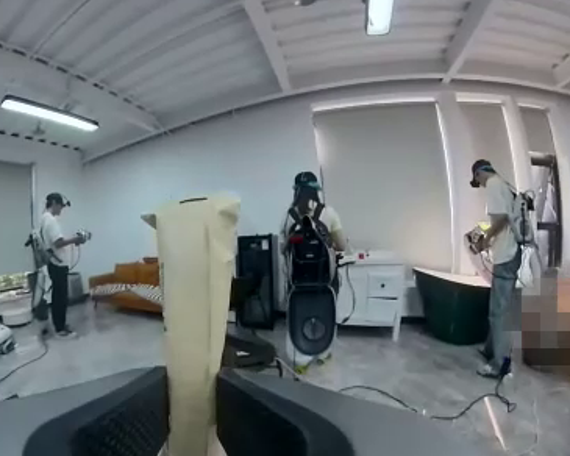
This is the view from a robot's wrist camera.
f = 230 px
nearer of the point at (241, 121) and the point at (161, 44):
The point at (161, 44)
the point at (272, 164) / the point at (161, 44) distance:
5.8 feet
the point at (344, 213) distance from viewpoint:
9.4 feet
camera range to the point at (92, 244):
10.5 feet
camera depth of the point at (138, 263):
9.8 feet
camera range to the point at (144, 225):
10.1 feet
the point at (272, 164) range from camera:
9.5 feet
